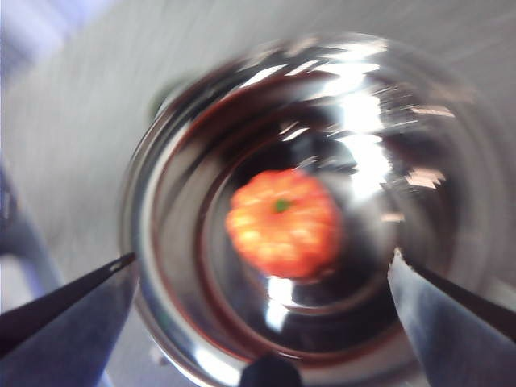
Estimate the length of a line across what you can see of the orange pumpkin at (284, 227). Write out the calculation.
Actual size ≈ 7.3 cm
Opposite edges: (241, 256), (330, 198)
Size in the image = √((330 - 241)² + (256 - 198)²) = 106 px
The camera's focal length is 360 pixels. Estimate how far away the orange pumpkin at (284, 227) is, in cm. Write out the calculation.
Distance = focal length · actual size / size in the image = 360 · 7.3 / 106 = 24.8 cm
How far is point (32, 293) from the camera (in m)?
0.410
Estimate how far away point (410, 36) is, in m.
0.408
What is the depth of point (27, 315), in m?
0.069
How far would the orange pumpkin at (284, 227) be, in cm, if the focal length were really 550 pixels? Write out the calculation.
Distance = focal length · actual size / size in the image = 550 · 7.3 / 106 = 37.9 cm
